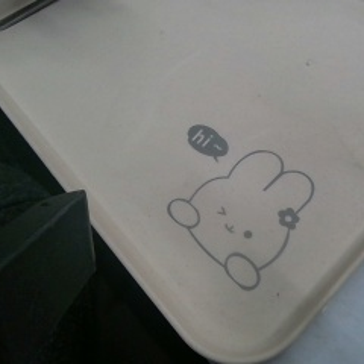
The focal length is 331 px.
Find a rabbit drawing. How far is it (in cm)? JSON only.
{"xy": [242, 217], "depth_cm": 18.3}
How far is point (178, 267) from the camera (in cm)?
17.4
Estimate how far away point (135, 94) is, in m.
0.241
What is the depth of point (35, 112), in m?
0.244
